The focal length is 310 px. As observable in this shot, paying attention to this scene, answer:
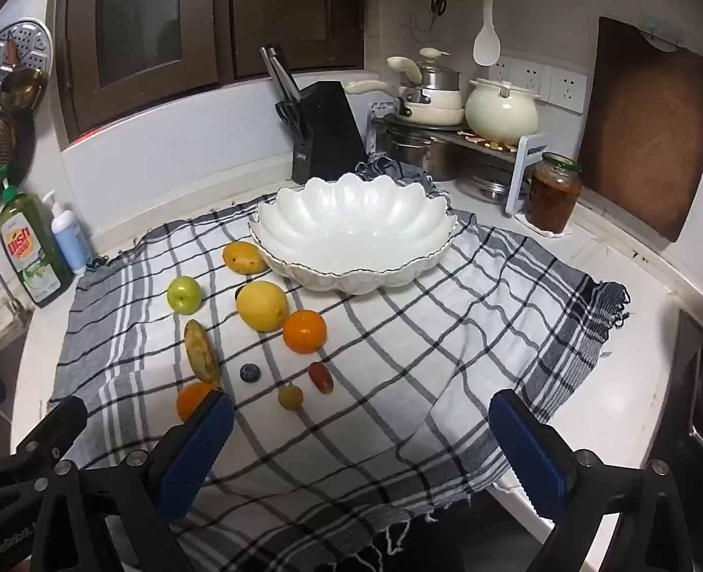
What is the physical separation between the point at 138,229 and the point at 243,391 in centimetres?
50.3

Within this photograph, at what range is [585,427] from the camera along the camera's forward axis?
0.226 metres

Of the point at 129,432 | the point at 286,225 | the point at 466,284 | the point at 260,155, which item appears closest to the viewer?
the point at 129,432

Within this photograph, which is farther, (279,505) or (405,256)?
(405,256)

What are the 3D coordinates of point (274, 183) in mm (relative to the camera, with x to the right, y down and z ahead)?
(-183, -245, 694)

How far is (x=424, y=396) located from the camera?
275mm

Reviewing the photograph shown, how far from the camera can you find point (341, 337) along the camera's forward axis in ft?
1.103

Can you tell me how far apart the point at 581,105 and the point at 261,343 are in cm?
73.3

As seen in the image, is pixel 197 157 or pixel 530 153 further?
pixel 197 157

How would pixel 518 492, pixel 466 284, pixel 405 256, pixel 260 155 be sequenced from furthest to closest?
pixel 260 155, pixel 405 256, pixel 466 284, pixel 518 492

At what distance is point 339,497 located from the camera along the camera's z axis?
21.9cm

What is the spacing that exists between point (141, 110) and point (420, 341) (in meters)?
0.683

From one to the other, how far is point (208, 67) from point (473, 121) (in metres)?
0.566

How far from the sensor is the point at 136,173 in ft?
1.657

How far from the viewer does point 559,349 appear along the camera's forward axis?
30.2 centimetres

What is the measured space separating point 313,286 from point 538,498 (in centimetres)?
31.5

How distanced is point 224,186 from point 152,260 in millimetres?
246

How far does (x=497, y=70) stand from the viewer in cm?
55.2

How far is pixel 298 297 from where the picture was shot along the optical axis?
0.387 meters

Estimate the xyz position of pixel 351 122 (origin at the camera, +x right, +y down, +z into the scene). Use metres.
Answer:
(-0.002, -0.354, 0.609)

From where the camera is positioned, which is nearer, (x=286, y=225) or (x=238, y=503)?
(x=238, y=503)

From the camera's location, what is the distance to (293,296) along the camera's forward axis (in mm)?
389

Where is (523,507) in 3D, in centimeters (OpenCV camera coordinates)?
(15.1, 19.4, 19.0)
